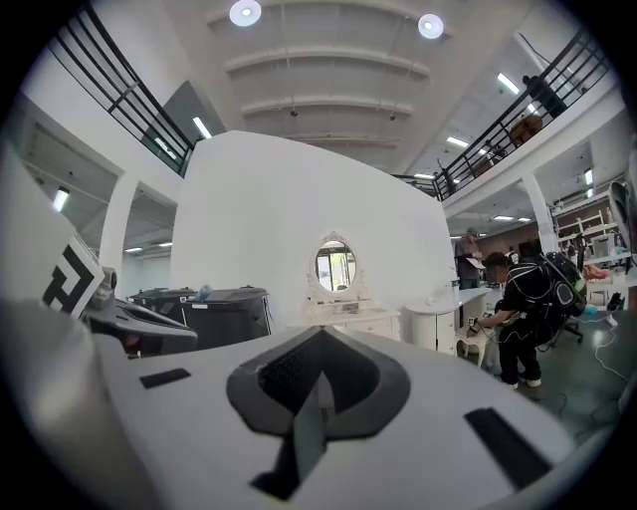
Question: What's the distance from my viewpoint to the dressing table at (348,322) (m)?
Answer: Roughly 1.16 metres.

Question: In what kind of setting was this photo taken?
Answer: It was taken inside a large, high-ceilinged indoor space with white walls and an upper level.

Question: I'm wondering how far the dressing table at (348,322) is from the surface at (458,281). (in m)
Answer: Roughly 1.45 metres.

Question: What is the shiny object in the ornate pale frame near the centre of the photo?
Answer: It is a mirror.

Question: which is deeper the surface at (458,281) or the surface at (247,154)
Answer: The surface at (247,154).

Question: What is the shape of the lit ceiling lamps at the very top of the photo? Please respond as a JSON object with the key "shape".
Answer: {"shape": "round"}

